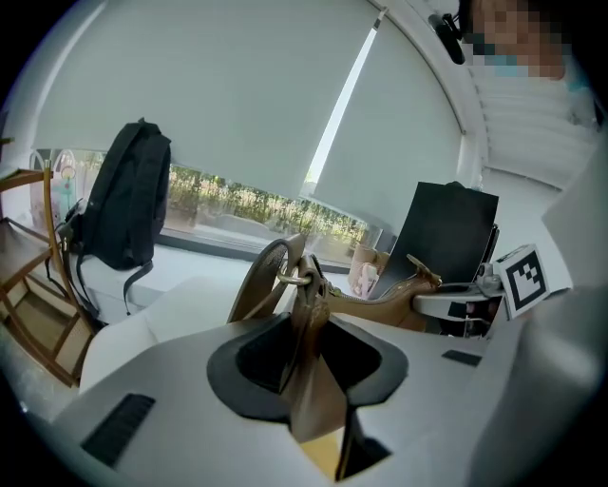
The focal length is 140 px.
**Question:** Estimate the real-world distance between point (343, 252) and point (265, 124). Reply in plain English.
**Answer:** Going straight from point (343, 252) to point (265, 124) covers 102 cm.

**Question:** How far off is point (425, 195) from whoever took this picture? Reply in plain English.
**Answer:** From the viewpoint of this photo, point (425, 195) is 50 cm away.

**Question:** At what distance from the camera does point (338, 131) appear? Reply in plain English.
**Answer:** The distance from the camera to point (338, 131) is 56 cm.

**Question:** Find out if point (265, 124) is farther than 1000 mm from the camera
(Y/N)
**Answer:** N

